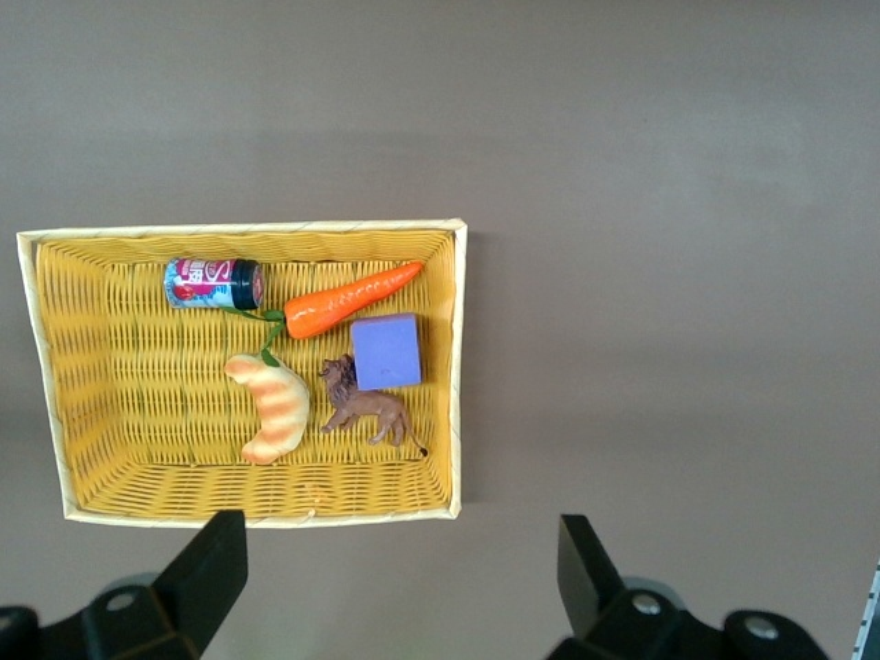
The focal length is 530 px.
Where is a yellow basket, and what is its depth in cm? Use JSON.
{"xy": [57, 413], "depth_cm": 49.7}
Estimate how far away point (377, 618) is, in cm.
62.0
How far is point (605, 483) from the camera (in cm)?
59.9
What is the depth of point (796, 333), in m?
0.576
